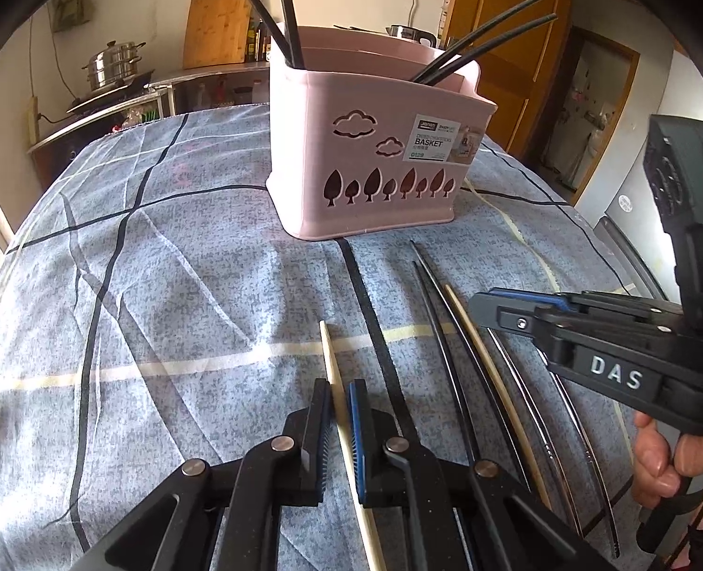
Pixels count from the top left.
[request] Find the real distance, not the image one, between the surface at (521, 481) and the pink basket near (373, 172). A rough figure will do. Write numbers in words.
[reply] Twenty centimetres.
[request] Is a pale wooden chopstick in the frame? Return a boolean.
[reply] True
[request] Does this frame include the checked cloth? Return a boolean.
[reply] True
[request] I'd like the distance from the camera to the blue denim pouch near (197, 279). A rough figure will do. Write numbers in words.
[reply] Not in this picture.
